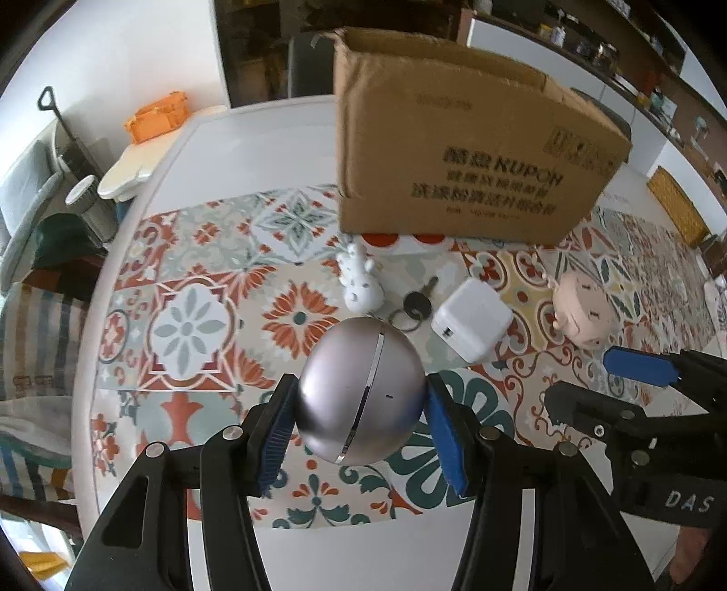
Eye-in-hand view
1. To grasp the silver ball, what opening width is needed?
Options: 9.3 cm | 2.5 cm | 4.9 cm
4.9 cm
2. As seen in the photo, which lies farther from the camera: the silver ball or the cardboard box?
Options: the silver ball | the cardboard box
the cardboard box
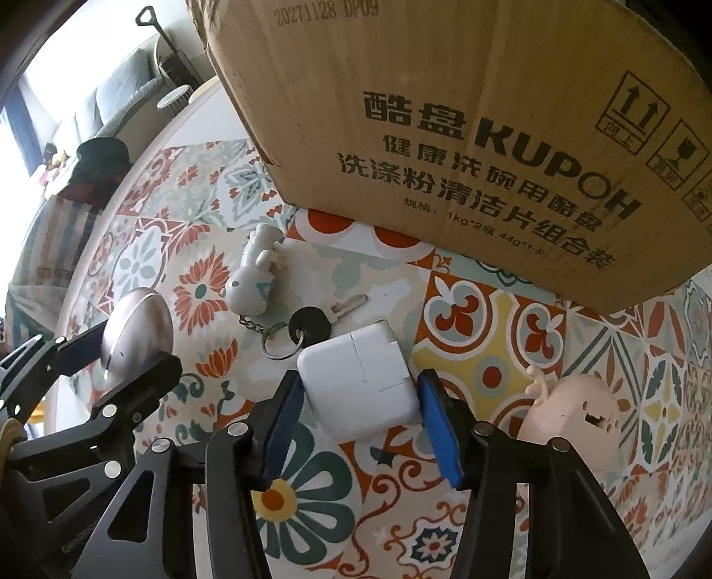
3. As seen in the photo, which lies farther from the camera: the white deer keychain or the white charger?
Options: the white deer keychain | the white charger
the white deer keychain
